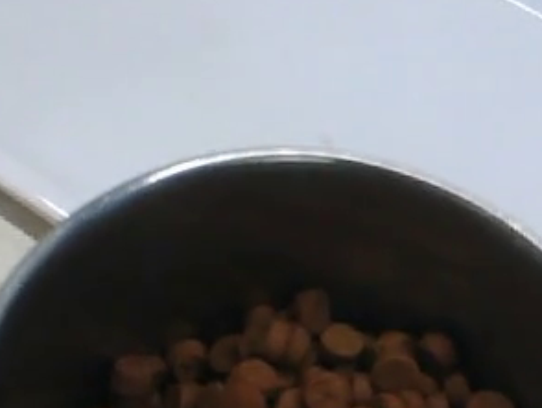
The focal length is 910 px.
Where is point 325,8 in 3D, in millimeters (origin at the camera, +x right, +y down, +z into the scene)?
(18, -65, 310)

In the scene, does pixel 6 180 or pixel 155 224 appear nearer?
pixel 155 224

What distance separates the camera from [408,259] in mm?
126

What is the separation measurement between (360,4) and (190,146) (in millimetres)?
98

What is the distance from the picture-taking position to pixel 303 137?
26.4 centimetres

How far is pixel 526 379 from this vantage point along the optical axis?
12.2 centimetres

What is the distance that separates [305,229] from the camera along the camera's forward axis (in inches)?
4.98

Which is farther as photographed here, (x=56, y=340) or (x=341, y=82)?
(x=341, y=82)

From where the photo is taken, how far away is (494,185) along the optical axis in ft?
0.869

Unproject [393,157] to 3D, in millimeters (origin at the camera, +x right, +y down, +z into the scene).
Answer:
(36, -13, 265)

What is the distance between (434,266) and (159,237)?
38 mm

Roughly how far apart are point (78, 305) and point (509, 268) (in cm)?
5.6

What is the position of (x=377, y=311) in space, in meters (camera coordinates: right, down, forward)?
(0.016, 0.016, 0.133)

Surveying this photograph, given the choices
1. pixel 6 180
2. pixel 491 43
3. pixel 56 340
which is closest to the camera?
pixel 56 340

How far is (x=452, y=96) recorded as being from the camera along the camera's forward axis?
0.291m

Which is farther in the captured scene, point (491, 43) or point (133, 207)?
point (491, 43)

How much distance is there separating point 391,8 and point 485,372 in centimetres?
21.1

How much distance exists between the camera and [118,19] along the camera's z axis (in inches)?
11.17

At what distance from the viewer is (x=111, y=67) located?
268mm

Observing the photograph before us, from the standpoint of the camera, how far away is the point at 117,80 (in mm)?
265

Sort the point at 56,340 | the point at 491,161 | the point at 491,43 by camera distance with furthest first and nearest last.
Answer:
the point at 491,43 > the point at 491,161 > the point at 56,340

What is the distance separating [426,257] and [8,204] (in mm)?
134

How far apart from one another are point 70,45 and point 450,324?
17.7 centimetres
